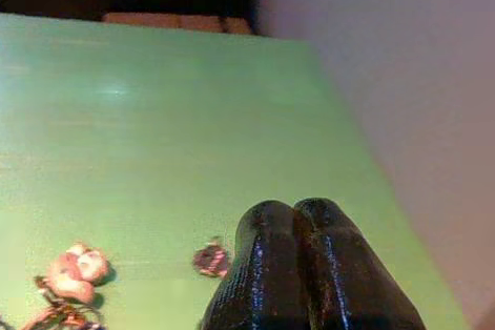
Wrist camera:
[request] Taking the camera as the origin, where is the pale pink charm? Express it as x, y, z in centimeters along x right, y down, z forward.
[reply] (-12.1, 5.2, 28.3)
